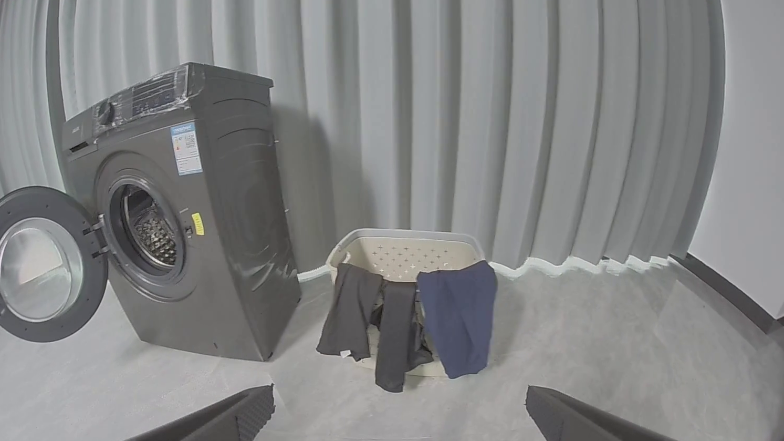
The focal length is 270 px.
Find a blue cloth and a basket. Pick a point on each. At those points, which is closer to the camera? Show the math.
Blue cloth: pixel (458, 301), depth ≈ 56.2 cm
Basket: pixel (391, 253), depth ≈ 85.8 cm
Depths: 56.2 < 85.8
Closer to the camera: blue cloth
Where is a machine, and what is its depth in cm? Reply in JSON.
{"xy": [170, 208], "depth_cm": 56.0}
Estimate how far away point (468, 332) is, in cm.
58.2
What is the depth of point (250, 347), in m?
0.745
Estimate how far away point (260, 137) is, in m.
0.745
